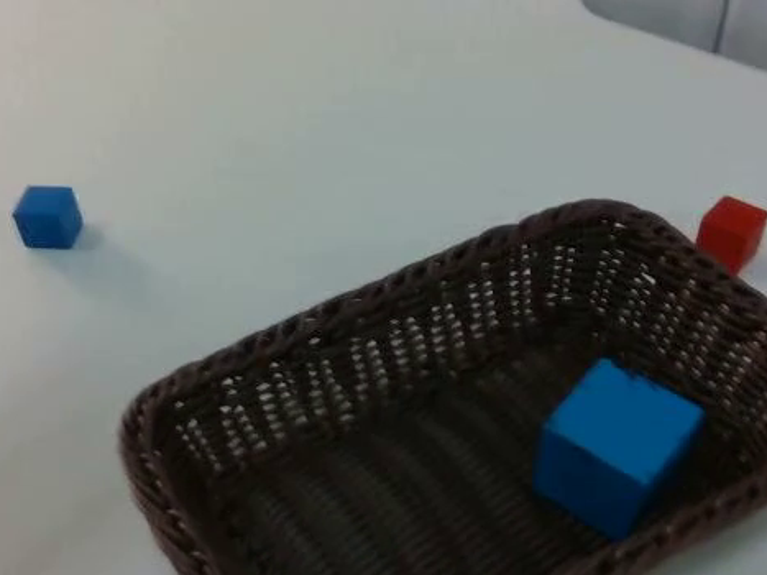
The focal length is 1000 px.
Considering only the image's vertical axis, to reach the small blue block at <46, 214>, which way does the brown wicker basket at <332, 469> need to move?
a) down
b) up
b
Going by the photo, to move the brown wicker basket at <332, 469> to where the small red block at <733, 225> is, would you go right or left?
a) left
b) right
b
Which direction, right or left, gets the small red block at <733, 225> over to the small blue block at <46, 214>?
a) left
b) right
a
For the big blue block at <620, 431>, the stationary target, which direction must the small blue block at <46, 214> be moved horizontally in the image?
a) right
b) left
a
